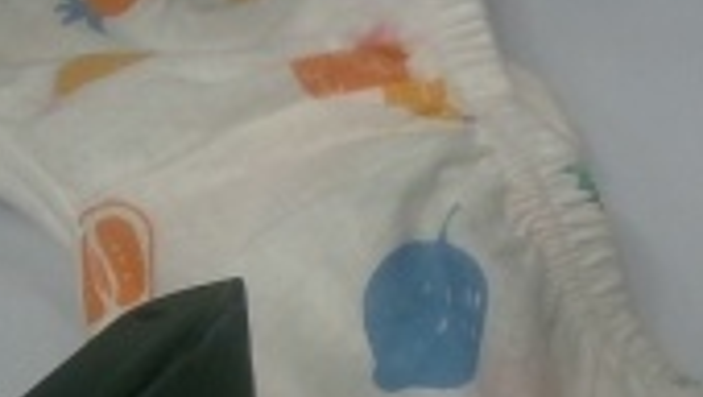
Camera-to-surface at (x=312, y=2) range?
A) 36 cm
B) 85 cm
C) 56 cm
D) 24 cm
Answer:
D
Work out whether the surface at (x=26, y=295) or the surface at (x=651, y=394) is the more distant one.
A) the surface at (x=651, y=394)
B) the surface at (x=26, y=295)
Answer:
B
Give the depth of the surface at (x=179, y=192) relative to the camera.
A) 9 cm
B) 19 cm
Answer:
B
